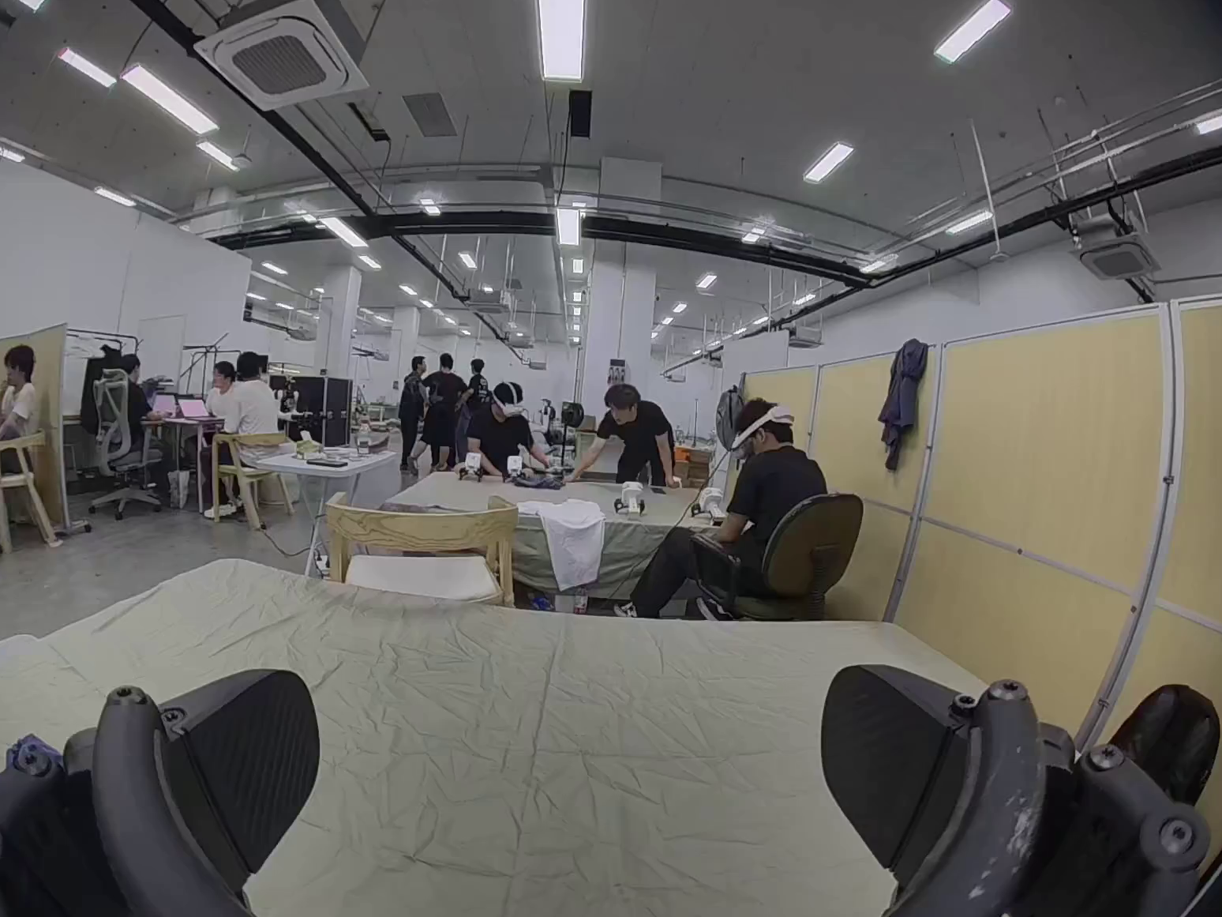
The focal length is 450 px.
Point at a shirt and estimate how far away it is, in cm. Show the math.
Location: (504, 437)
Endpoints: (480, 410), (518, 453)
Size in the image = √((518 - 480)² + (453 - 410)²) = 57 px
Physical size ≈ 42.6 cm
Distance = focal length × physical size / size in the image = 450 × 42.6 / 57 = 336.3 cm
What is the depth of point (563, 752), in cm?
57.1
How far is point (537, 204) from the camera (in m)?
6.027
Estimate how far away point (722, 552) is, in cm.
144.3
